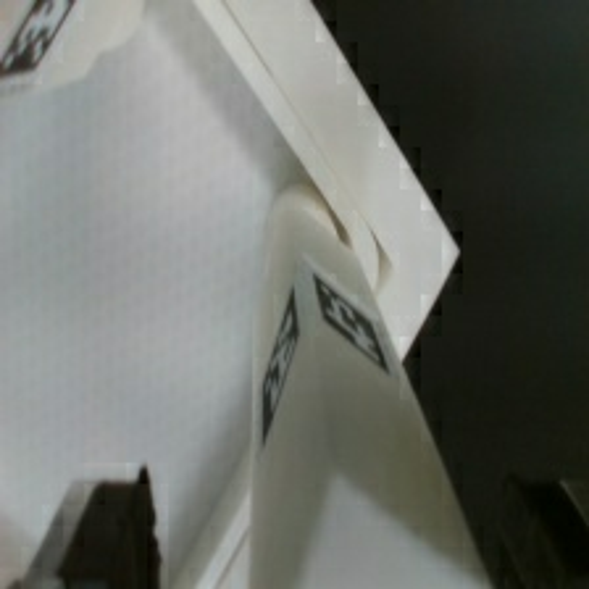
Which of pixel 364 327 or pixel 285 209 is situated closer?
pixel 364 327

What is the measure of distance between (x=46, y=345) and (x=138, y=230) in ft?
0.179

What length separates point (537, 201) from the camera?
0.669ft

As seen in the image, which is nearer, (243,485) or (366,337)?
(366,337)

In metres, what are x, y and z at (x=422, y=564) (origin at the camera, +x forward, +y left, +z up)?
(0.063, -0.019, -0.023)

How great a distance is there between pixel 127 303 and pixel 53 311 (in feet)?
0.108

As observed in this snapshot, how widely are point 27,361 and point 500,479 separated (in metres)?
0.245

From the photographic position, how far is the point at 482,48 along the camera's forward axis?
18.8 centimetres

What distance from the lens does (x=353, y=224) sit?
0.560 ft

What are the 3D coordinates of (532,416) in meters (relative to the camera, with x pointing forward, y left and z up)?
(0.226, -0.127, -0.039)

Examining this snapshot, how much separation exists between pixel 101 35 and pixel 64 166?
2.20 inches

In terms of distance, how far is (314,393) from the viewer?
0.078 metres

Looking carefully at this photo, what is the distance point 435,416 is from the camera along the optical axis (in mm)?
221

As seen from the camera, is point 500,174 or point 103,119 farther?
point 500,174

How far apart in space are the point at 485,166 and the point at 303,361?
0.146 m

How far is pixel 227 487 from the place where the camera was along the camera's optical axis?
0.211 meters

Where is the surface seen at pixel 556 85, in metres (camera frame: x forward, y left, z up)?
(0.194, -0.120, 0.054)

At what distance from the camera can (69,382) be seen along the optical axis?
19.8cm

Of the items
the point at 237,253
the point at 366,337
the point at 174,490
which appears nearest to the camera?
the point at 366,337

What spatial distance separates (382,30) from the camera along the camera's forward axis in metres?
0.182

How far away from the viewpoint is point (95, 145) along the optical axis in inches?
7.06

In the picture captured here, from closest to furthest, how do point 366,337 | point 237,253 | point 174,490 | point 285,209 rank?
point 366,337 < point 285,209 < point 237,253 < point 174,490

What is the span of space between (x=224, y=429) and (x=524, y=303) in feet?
0.515
